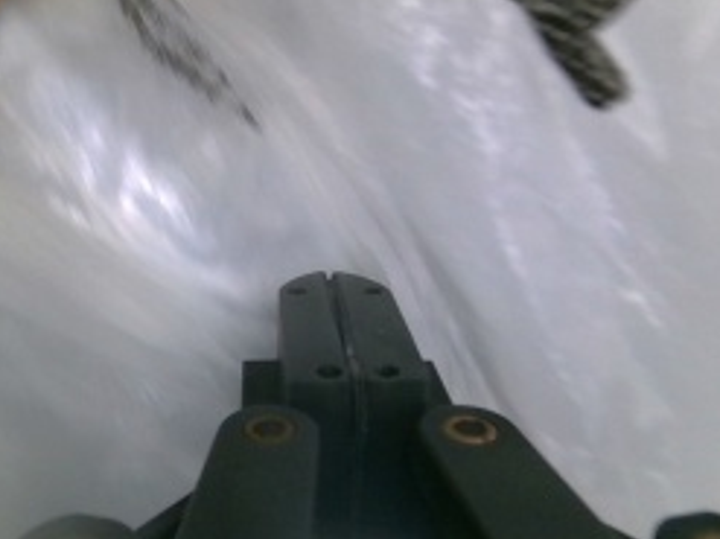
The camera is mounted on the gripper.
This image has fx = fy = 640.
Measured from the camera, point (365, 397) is 0.081 m away.
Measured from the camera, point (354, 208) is 0.137 m away.
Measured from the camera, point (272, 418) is 0.071 m away.
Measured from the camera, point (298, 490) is 0.061 m away.
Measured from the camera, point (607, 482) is 0.147 m away.
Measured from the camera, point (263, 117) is 0.133 m away.
